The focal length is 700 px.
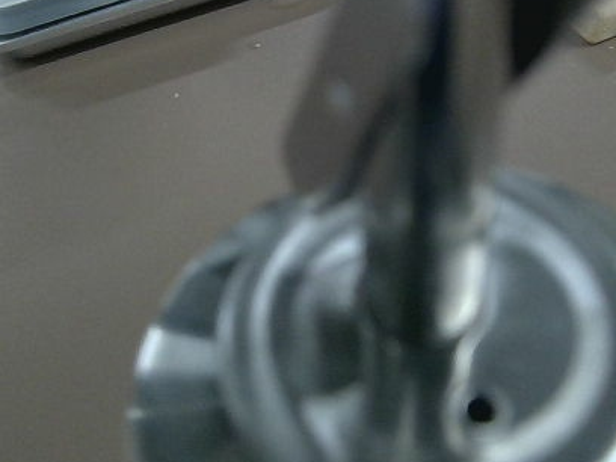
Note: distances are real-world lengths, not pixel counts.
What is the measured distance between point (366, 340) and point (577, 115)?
0.219 meters

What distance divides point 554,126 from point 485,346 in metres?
0.203

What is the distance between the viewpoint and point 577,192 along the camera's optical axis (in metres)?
0.275

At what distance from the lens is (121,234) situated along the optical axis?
288mm

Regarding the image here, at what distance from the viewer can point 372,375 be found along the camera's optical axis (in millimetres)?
121

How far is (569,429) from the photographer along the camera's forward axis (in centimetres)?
11.4

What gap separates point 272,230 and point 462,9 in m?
0.082

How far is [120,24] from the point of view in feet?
1.208

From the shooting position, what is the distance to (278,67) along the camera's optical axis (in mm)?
345

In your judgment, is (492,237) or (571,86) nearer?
(492,237)

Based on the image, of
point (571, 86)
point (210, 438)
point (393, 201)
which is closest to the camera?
point (393, 201)

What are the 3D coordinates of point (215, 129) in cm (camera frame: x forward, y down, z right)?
(32.2, -4.7, -4.3)

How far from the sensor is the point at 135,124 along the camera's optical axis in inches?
12.98

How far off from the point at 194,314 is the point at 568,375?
0.262 ft

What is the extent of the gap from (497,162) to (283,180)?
0.090m

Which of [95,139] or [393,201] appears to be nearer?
[393,201]

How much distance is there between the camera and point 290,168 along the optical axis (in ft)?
0.962

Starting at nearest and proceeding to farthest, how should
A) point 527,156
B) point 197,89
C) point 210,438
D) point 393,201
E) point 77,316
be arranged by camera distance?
point 393,201 → point 210,438 → point 77,316 → point 527,156 → point 197,89

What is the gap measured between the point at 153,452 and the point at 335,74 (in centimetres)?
7.7

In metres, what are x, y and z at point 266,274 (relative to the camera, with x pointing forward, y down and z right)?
(0.138, 0.008, -0.008)

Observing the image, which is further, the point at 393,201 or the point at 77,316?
the point at 77,316

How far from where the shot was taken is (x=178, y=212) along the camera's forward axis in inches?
11.51

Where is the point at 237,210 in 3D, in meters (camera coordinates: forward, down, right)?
(0.289, -0.008, -0.029)
